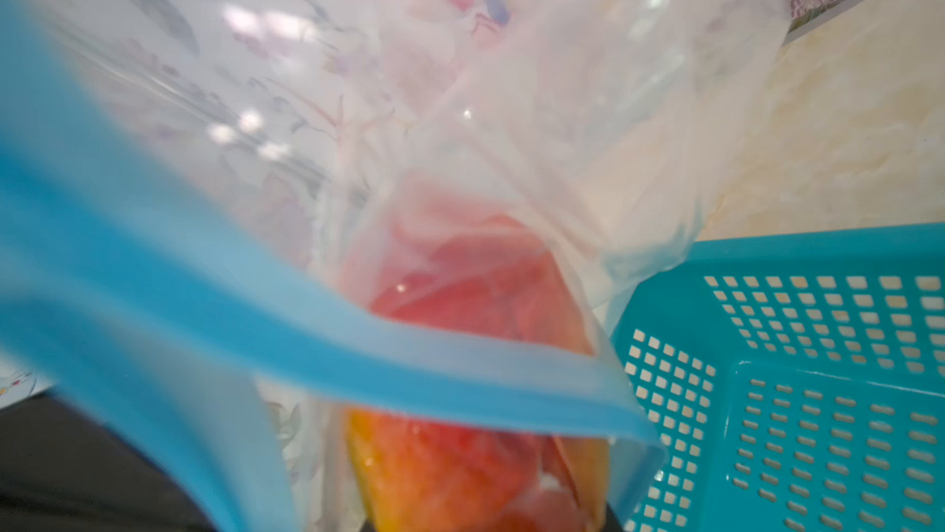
Straight-line distance, gripper fingertips to the basket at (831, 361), in inches? A rough figure will do.
9

